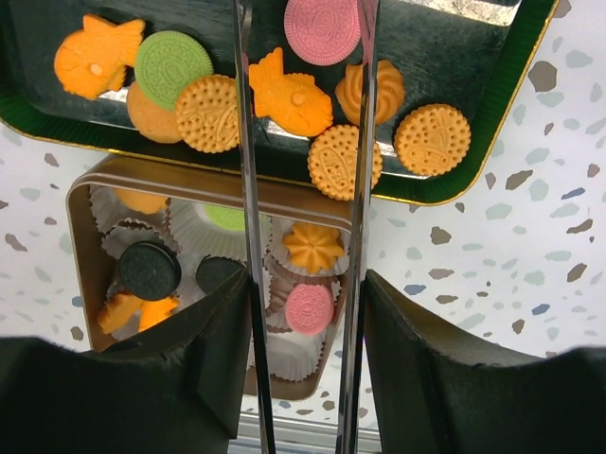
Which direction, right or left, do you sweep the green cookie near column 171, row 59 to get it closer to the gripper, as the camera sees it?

Right.

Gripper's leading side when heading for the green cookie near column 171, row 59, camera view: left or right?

Left.

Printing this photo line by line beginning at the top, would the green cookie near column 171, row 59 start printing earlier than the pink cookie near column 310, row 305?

Yes.

